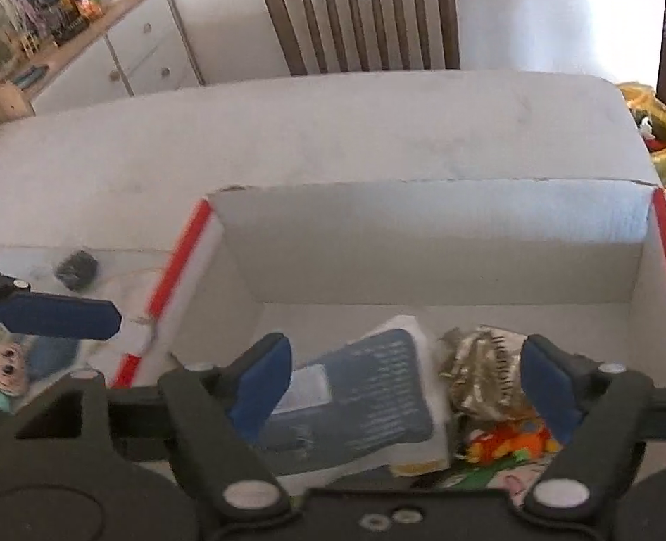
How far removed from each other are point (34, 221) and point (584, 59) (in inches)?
49.09

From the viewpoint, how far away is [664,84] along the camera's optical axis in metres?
1.642

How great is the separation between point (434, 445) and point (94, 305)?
0.567 feet

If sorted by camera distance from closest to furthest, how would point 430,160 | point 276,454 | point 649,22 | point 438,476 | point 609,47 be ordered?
point 276,454 → point 438,476 → point 430,160 → point 649,22 → point 609,47

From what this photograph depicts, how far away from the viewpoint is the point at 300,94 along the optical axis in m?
0.607

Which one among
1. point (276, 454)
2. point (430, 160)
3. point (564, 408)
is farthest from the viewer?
point (430, 160)

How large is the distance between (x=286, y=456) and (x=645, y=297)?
0.213m

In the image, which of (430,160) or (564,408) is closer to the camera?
(564,408)

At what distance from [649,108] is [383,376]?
117.4cm

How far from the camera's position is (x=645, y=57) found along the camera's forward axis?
108.3cm

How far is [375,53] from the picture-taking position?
1.209m

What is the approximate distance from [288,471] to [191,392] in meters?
0.159

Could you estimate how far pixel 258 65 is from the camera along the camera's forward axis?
4.522 feet

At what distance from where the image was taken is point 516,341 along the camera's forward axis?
0.241 metres

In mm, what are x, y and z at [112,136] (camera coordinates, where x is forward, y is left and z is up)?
(670, 312, 178)

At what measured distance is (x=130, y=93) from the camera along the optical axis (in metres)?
1.156

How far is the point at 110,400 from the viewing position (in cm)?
8.8

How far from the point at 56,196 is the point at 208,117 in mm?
226

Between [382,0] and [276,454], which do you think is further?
[382,0]

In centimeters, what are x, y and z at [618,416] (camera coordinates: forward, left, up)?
(7.4, -4.6, -2.5)

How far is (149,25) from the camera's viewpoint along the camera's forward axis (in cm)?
118.7

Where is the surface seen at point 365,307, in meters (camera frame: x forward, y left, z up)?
(0.376, -0.023, -0.026)

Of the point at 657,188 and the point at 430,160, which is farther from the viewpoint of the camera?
the point at 430,160
